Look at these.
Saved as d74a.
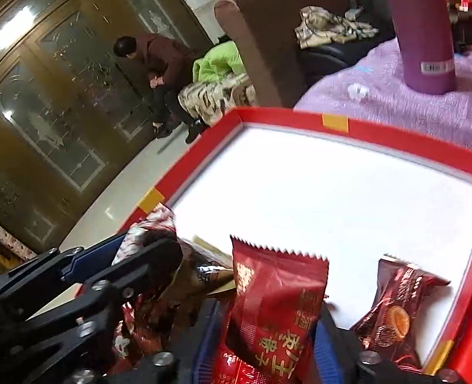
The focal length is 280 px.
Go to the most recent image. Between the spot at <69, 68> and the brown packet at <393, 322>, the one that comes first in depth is the brown packet at <393, 322>.
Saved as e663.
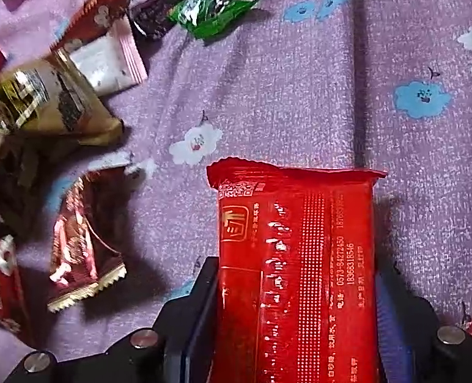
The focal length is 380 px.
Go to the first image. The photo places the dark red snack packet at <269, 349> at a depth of 10 cm.
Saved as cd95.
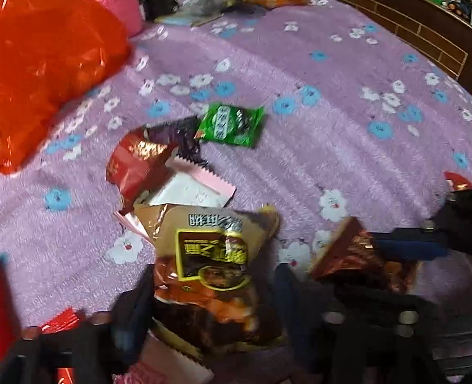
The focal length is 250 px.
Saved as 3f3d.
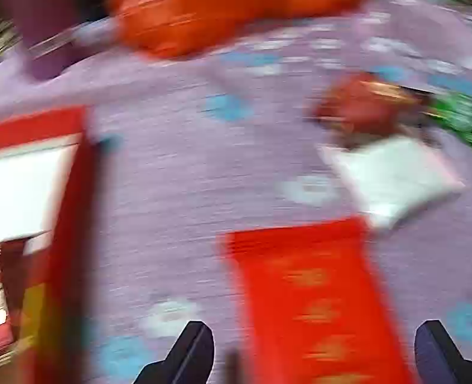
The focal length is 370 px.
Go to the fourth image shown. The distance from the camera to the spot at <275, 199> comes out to 19 cm.
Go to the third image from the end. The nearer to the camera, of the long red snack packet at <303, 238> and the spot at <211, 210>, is the long red snack packet at <303, 238>.
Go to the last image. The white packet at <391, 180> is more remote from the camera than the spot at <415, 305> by 3 cm.
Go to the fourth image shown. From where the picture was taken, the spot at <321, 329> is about 12 cm away.
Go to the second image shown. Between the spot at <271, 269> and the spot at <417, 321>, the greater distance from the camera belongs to the spot at <271, 269>.
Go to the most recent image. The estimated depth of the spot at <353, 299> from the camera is 12 cm.
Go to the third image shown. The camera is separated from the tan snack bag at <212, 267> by 10 cm.
